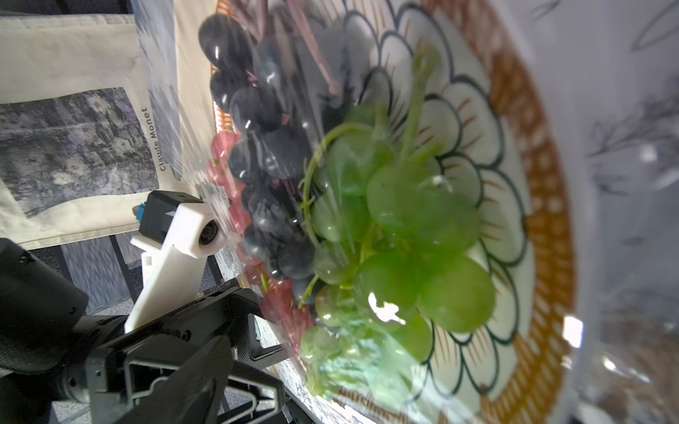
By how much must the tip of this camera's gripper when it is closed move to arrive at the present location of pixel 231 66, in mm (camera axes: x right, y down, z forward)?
(-46, -107, 2)

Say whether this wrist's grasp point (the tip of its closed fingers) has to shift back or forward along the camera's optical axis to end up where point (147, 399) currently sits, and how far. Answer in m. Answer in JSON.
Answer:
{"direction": "back", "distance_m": 0.031}

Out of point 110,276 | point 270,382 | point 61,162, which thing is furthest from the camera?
point 110,276

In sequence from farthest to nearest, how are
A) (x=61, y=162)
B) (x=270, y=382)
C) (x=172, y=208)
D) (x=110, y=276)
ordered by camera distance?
(x=110, y=276), (x=61, y=162), (x=172, y=208), (x=270, y=382)

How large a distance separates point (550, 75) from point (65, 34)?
1.874 ft

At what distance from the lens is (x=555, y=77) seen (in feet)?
0.202

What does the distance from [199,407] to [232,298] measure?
131mm

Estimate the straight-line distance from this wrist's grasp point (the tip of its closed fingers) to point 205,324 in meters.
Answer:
0.142

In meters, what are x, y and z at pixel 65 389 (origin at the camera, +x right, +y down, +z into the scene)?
(-0.181, 0.107, 0.155)

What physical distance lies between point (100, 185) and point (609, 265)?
23.09 inches

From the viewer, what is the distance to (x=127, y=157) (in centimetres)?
40.0

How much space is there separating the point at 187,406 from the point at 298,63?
107 mm

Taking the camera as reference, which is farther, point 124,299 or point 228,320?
point 124,299

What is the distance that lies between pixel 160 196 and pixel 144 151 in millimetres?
364

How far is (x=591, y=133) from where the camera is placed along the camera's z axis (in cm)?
5.9

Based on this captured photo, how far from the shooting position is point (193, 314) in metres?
0.173

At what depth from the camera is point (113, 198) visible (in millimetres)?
429

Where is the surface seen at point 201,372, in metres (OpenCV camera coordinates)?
(-0.047, 0.049, 0.078)

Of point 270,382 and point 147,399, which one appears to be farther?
point 270,382

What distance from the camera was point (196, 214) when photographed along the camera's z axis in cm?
15.9

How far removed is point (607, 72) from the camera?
0.055 meters

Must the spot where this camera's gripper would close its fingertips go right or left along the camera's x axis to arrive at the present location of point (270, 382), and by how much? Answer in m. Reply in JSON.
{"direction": "left", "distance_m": 0.042}

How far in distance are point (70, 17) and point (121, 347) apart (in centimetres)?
47.5

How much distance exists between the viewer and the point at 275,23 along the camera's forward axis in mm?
81

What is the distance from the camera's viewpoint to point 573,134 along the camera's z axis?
0.062 m

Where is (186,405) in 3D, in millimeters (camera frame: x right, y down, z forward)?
(-48, 54, 72)

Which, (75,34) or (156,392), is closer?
(156,392)
